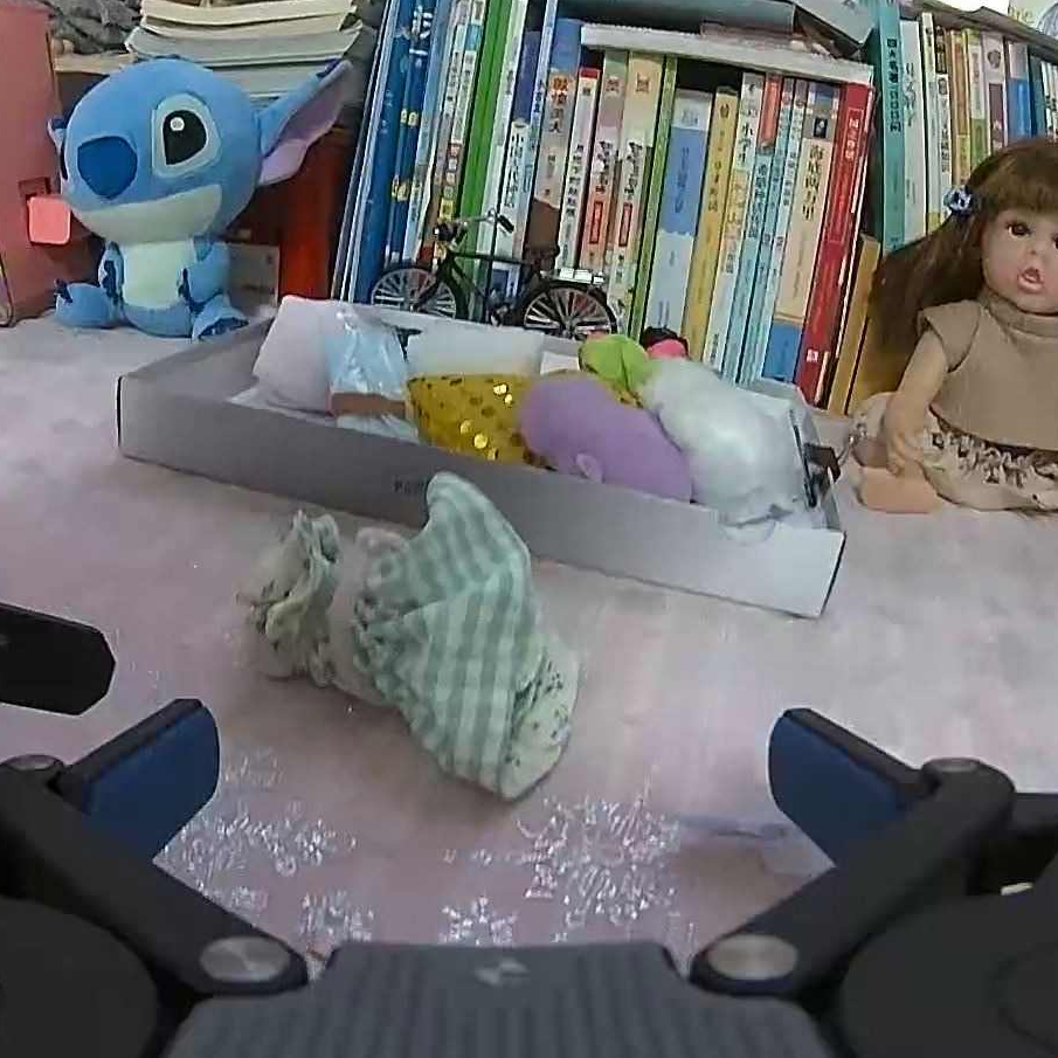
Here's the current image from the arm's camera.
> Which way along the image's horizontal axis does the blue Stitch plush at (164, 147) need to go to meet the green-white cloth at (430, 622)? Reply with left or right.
Right.
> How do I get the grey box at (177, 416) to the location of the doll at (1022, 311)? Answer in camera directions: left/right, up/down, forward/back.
Right by 43.2 centimeters, up by 7.3 centimeters, forward by 8.0 centimeters.
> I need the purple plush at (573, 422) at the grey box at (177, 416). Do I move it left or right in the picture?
Left.
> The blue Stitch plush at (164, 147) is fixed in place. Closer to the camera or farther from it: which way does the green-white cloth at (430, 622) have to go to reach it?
Farther.
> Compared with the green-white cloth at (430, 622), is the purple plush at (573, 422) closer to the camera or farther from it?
Farther.
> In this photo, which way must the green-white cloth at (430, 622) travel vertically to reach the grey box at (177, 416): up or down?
Up.
